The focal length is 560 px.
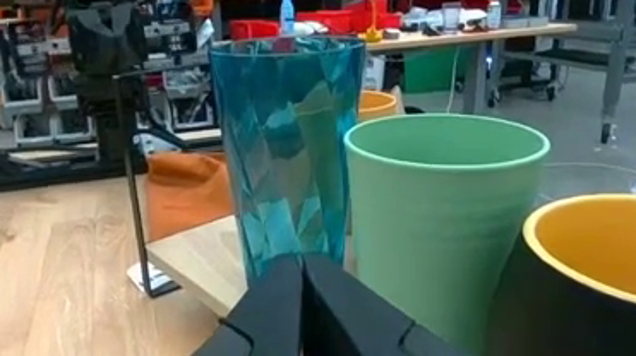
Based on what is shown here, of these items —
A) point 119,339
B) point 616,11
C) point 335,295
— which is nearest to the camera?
point 335,295

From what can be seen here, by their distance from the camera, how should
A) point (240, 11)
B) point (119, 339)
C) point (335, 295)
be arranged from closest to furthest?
1. point (335, 295)
2. point (119, 339)
3. point (240, 11)

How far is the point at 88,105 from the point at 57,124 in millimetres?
1686

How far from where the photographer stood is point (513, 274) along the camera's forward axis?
200mm

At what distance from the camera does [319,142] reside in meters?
0.309

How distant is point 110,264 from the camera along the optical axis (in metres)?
0.495

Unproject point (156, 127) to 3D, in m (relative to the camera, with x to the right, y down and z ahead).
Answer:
(-0.223, -0.070, 0.742)

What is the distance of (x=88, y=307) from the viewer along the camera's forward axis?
1.406 feet

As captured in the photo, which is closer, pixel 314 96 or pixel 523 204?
pixel 523 204

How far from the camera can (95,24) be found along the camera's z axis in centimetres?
51.1

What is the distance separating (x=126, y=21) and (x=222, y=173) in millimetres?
205

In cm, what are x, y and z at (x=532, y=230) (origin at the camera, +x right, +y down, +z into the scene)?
(7.3, 1.8, 20.2)

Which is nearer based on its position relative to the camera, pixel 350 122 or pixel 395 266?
pixel 395 266

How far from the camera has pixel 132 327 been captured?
1.332 ft

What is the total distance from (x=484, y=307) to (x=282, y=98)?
13.9 centimetres

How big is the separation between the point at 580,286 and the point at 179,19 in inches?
86.93

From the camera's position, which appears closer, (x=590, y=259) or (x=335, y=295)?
(x=335, y=295)

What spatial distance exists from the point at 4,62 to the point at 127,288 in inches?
82.67

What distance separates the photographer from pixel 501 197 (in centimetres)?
22.8

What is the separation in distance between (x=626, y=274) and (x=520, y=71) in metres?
5.144

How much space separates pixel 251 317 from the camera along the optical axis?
75mm

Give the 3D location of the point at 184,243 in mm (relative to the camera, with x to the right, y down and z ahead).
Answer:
(-107, 53, 432)

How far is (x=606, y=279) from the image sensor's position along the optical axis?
233mm
